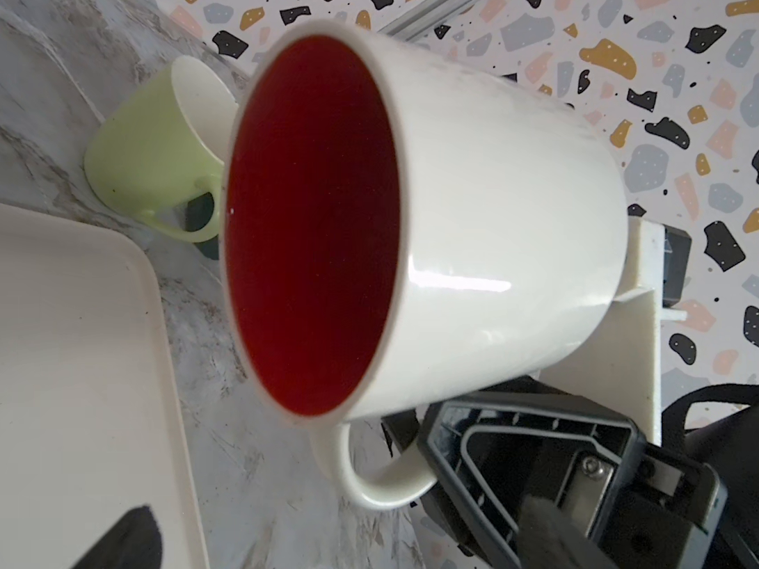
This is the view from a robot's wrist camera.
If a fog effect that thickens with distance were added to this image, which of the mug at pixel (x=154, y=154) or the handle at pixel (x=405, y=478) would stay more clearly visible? the handle
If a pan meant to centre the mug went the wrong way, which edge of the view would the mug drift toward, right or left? left
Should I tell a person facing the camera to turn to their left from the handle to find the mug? no
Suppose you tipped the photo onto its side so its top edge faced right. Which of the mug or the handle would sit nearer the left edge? the handle
